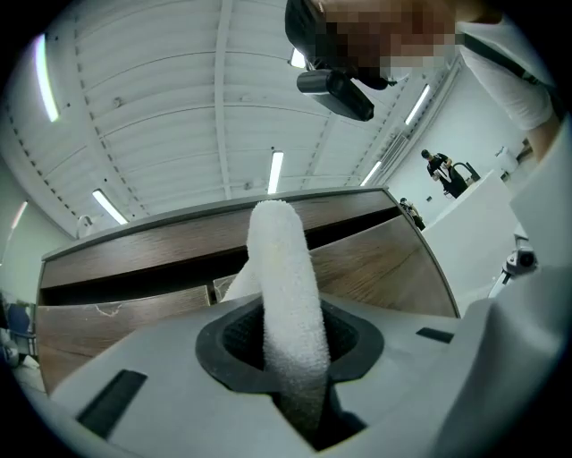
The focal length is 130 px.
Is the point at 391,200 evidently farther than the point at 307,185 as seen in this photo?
No

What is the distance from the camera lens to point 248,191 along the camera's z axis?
3.027m

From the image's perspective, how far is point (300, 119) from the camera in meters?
2.016

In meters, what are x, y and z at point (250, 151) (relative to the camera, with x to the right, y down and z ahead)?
(-0.650, -1.358, 2.224)

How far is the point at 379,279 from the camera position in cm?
15.3

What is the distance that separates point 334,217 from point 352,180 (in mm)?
4628

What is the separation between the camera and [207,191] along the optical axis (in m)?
2.563

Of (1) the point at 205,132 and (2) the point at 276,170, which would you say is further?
(2) the point at 276,170

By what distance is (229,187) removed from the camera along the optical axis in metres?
2.510

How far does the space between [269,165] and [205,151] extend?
125.5cm

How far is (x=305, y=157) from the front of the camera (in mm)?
2814

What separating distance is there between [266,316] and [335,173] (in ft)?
13.582

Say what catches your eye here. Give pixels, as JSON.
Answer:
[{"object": "white panelled ceiling", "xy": [160, 89]}]

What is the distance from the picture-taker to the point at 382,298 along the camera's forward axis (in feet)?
0.457

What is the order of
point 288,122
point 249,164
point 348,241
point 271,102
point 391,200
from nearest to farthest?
point 348,241, point 391,200, point 271,102, point 288,122, point 249,164

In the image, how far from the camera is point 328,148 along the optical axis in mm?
2769

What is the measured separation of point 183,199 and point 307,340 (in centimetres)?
326.9

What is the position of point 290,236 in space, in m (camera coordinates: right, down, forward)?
(0.002, 0.007, 0.089)
